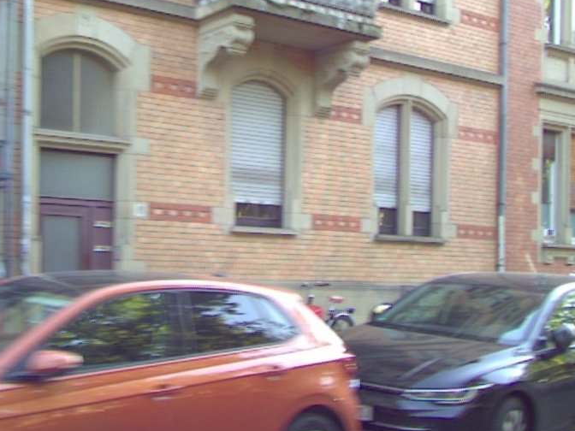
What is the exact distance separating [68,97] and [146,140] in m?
1.24

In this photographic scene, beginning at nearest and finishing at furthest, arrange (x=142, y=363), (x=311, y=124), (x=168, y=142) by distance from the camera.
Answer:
1. (x=142, y=363)
2. (x=168, y=142)
3. (x=311, y=124)

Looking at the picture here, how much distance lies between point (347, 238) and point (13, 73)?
606 cm

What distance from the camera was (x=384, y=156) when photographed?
583 inches

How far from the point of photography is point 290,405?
17.9 feet

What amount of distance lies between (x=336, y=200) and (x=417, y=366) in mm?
7223

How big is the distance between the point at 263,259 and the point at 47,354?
28.2ft

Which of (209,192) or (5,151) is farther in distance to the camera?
(209,192)

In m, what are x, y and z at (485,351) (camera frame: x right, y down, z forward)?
(1.46, 1.00, 6.85)

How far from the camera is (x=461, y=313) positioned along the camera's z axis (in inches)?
297

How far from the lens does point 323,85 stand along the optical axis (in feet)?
44.0

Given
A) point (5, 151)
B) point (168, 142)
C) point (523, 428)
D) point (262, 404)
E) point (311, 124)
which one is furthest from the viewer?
point (311, 124)

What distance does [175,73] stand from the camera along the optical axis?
11.6 meters

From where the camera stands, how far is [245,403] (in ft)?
16.5

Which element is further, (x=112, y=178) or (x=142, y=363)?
(x=112, y=178)

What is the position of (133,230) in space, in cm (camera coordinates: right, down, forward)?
(-204, 19, 1108)

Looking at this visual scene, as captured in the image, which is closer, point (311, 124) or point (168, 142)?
point (168, 142)

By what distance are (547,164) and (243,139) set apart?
7735 mm

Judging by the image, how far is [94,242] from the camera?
10885 mm

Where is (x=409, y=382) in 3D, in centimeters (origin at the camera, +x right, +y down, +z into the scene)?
(86, 118, 646)

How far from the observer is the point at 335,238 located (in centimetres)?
1366

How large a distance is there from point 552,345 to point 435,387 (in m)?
1.26

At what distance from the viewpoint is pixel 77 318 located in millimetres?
4432
